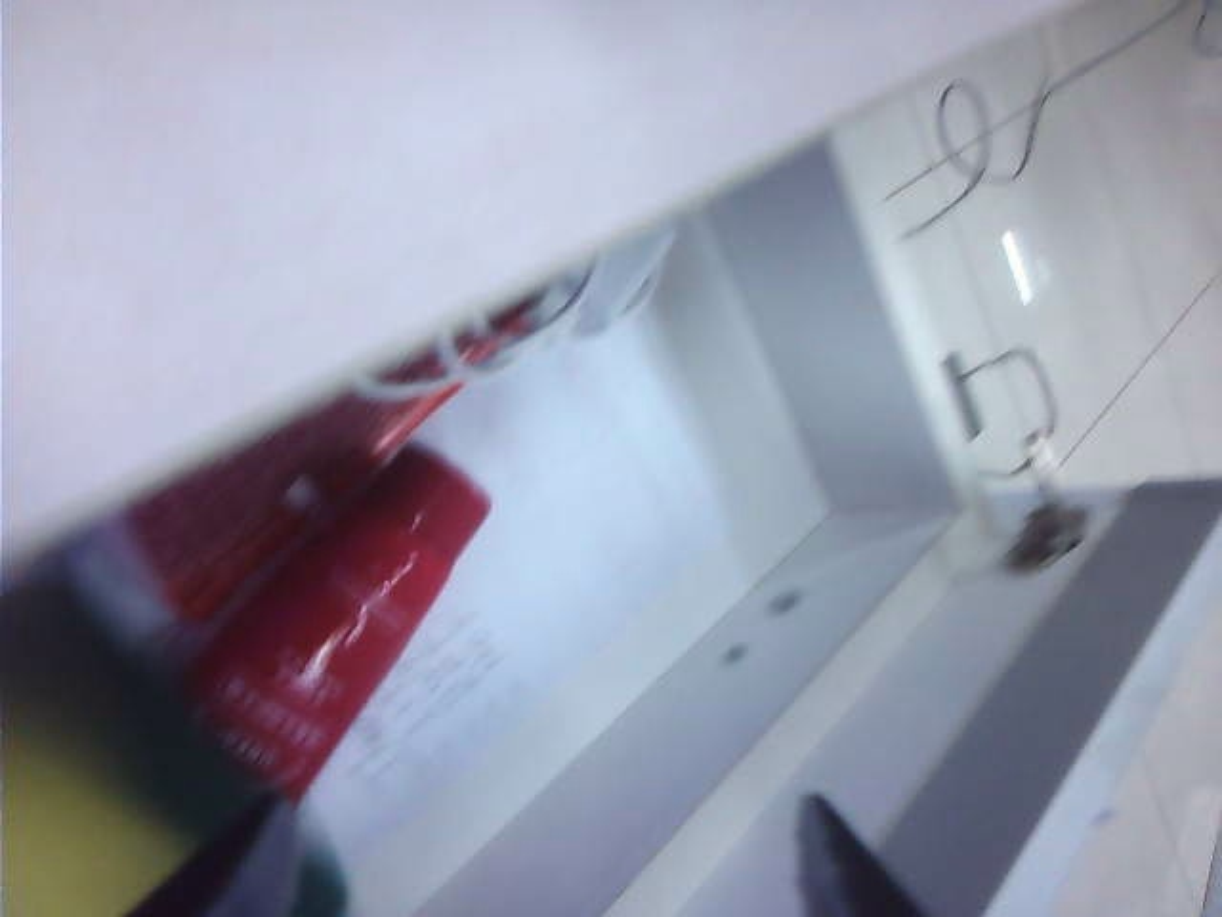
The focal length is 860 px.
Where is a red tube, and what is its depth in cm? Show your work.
Position in the image: (333, 621)
Edge pixels: (231, 751), (435, 455)
Size in pixels = √((435 − 231)² + (751 − 455)²) = 359 px
True size ≈ 9.0 cm
Distance = focal length × true size ÷ size in pixels = 860 × 9.0 ÷ 359 = 21.6 cm
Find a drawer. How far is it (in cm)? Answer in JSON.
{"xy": [802, 629], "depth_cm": 31.7}
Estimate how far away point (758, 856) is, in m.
0.25
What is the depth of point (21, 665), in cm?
20.2
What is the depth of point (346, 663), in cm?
22.7
